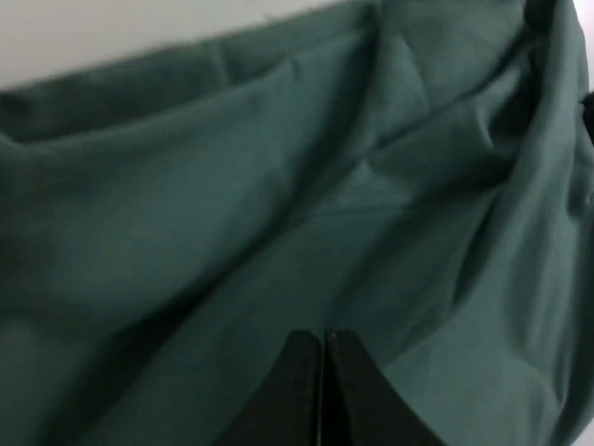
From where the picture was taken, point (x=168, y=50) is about 22.2 cm away.
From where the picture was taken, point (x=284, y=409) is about 8.2 cm away.
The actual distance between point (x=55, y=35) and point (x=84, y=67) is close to 1.4 cm.
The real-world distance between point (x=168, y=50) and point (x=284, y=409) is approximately 17.6 cm.
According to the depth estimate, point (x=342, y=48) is 25.8 cm from the camera.
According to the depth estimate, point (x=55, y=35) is 20.4 cm from the camera.
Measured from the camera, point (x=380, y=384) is 9.0 cm away.
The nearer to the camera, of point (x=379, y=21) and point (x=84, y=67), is point (x=84, y=67).
